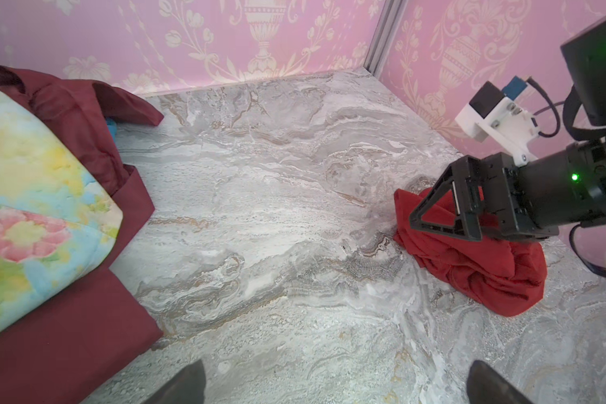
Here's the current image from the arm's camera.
Operator: For the next grasp on the red cloth at (496,270), shift left or shift right?
Robot: Right
Operator: Measure the gap from the fingertips to the maroon cloth at (71,105).
Robot: 13.5 inches
Operator: how far forward must the claw go to be level with the red cloth at (496,270)
Robot: 7.8 inches
